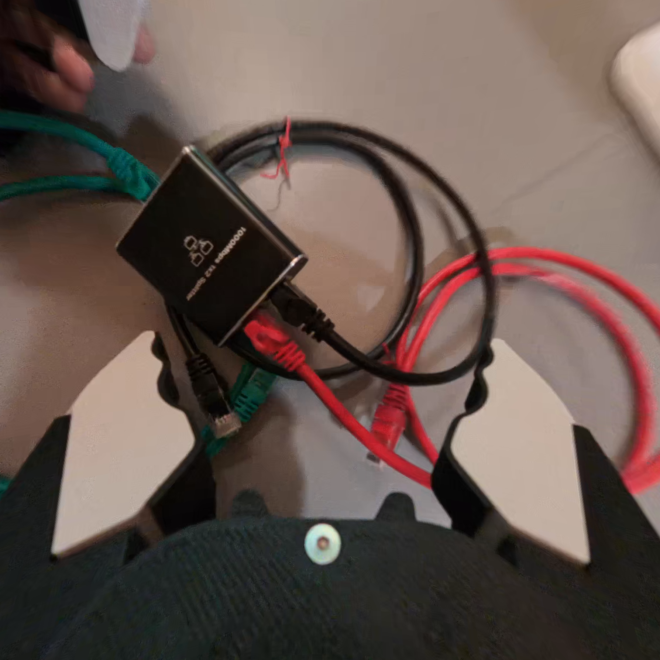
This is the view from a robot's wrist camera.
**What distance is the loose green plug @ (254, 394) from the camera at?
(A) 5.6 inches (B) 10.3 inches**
A

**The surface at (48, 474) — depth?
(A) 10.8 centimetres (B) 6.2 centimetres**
B

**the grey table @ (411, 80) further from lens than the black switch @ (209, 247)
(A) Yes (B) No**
A

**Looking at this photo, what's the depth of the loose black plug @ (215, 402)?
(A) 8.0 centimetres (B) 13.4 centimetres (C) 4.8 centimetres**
B

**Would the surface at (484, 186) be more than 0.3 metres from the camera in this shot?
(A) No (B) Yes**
A

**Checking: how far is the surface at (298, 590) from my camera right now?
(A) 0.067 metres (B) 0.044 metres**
B

